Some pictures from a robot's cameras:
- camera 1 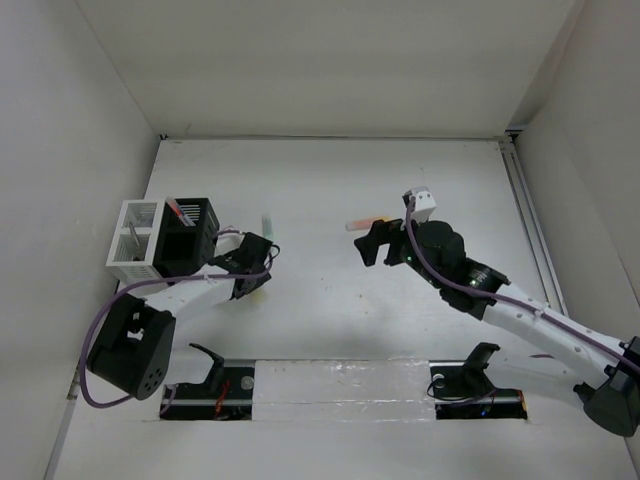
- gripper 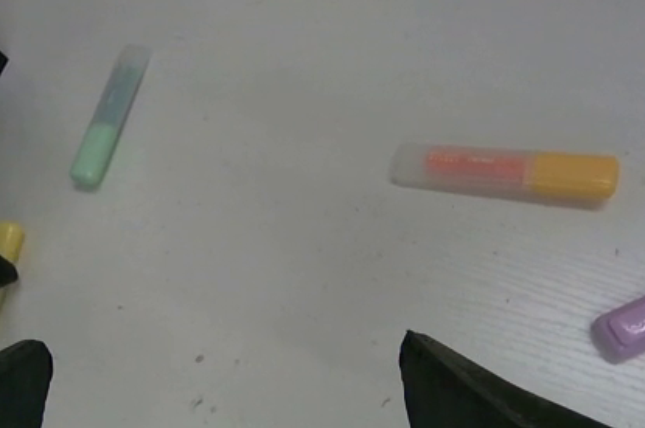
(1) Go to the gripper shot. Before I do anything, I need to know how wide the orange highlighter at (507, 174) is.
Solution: Approx. 2.7 centimeters.
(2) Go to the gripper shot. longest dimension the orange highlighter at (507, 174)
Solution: Approx. 12.1 centimeters.
